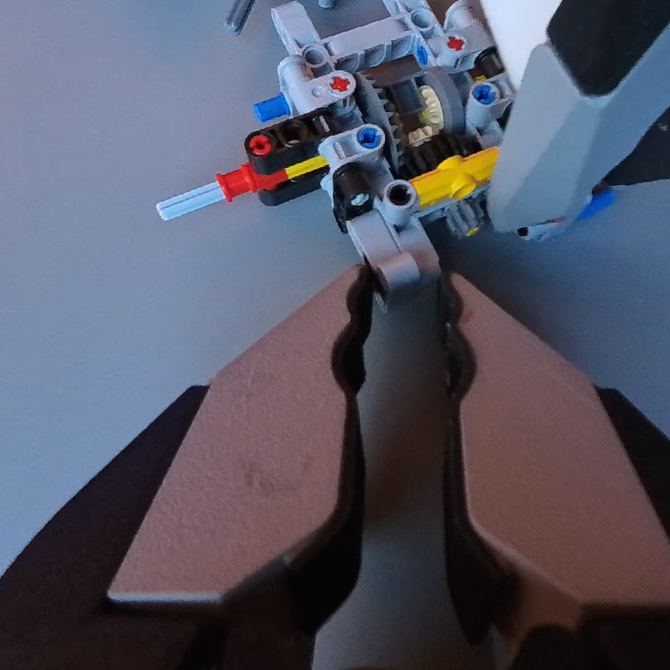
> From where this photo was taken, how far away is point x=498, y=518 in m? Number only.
0.071
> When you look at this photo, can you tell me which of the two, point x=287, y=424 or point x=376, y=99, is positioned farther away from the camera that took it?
point x=376, y=99
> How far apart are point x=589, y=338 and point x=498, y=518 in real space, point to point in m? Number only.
0.093
